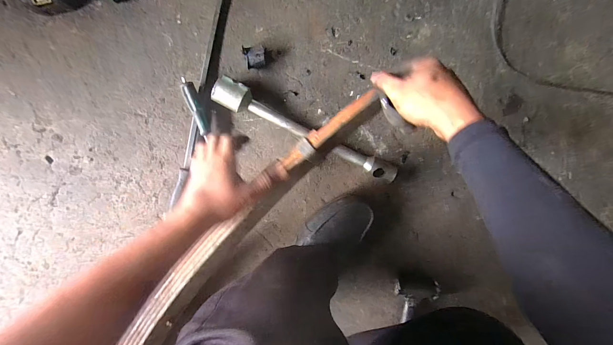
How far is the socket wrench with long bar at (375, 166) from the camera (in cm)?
56.4
